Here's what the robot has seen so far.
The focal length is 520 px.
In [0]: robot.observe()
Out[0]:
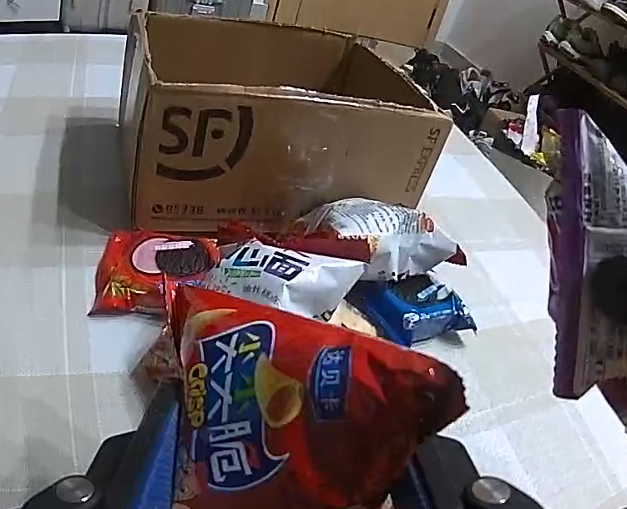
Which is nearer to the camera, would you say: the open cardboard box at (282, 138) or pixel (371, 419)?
pixel (371, 419)
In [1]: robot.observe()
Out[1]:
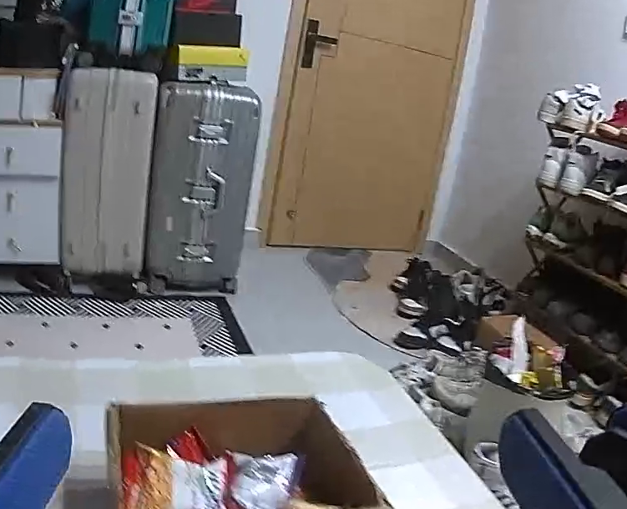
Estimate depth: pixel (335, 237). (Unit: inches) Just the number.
104.3
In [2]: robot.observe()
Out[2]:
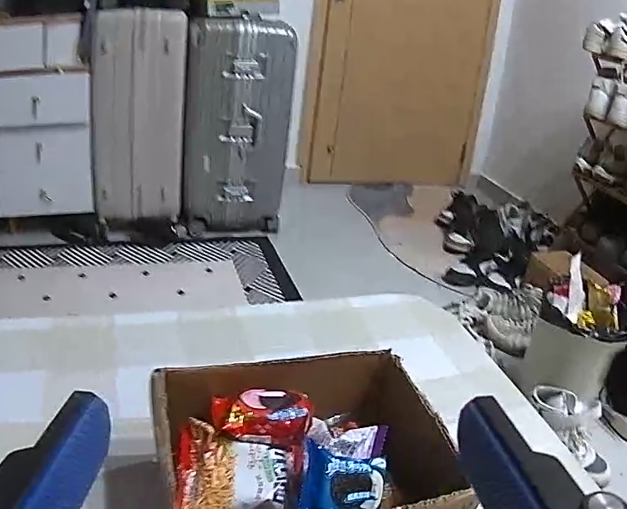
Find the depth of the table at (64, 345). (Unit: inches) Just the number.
20.7
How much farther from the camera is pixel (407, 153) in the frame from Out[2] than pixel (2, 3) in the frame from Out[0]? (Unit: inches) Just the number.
46.0
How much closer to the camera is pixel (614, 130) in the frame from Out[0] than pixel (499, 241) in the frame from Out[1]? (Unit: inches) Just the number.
31.8
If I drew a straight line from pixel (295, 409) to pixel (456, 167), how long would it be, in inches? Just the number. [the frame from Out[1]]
96.1
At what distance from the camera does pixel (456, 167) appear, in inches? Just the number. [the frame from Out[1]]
107.7
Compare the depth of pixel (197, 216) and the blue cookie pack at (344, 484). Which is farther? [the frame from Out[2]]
pixel (197, 216)
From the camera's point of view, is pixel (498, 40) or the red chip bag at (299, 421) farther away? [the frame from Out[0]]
pixel (498, 40)
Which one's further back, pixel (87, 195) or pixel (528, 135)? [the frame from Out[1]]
pixel (528, 135)
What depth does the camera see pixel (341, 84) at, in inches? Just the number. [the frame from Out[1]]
92.6
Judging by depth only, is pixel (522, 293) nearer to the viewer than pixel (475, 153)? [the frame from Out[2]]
Yes
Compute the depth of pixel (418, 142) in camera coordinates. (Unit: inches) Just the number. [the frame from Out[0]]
13.3
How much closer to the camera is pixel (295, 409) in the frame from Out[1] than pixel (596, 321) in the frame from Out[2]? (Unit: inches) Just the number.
23.0
